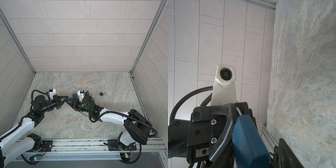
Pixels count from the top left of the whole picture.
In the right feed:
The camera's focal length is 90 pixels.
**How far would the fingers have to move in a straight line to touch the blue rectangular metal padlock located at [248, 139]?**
41 millimeters

